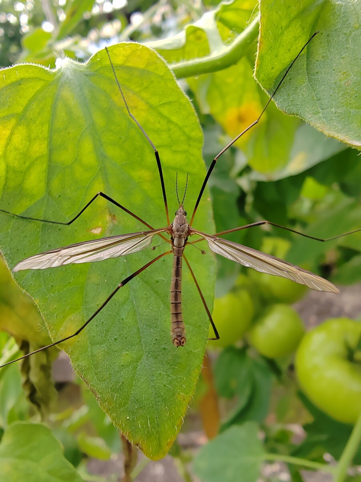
Depth check: which is nearer the camera, the leaf stem near (218,55) or the green leaf near (272,129)?
the leaf stem
